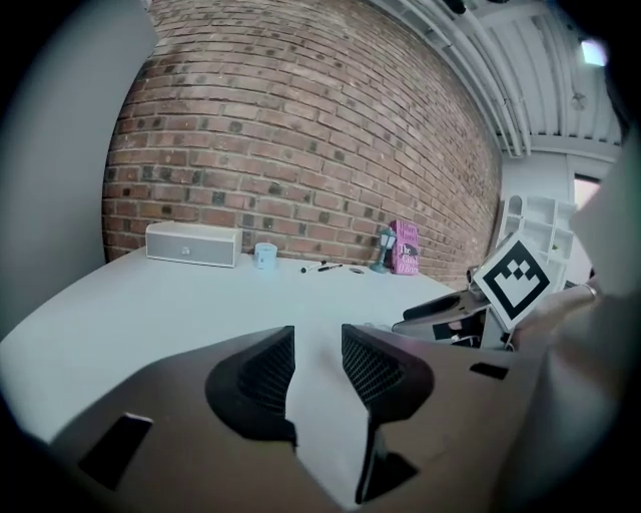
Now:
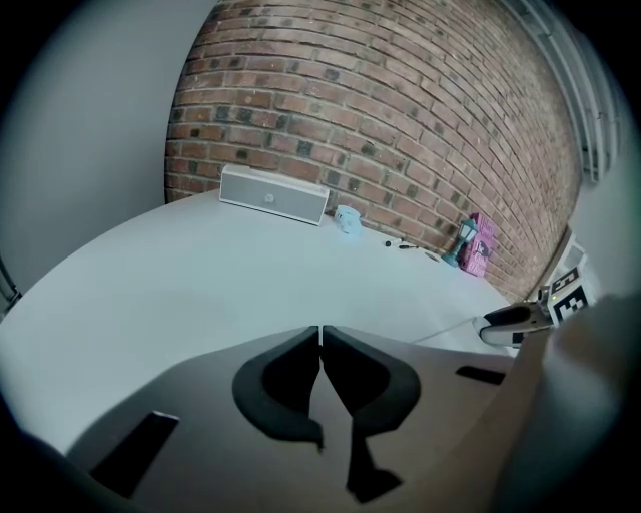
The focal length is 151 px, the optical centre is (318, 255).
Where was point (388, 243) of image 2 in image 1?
[303, 270]
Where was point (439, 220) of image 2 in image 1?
[358, 236]
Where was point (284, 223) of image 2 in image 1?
[200, 271]
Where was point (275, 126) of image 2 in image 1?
[191, 181]
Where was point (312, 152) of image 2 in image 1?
[226, 200]
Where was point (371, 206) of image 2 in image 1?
[288, 238]
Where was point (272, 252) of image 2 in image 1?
[182, 300]
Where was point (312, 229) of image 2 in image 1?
[229, 271]
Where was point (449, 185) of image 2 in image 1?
[359, 203]
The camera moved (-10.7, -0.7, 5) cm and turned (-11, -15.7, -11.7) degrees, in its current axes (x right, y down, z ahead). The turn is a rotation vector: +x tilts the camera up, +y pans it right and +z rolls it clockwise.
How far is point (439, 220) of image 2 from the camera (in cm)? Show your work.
Match in image 1: (358, 236)
Lens distortion: too large to triangulate
Estimated depth ≈ 47.5 cm
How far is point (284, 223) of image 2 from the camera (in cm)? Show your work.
Match in image 1: (200, 271)
Lens distortion: too large to triangulate
Estimated depth ≈ 30.2 cm
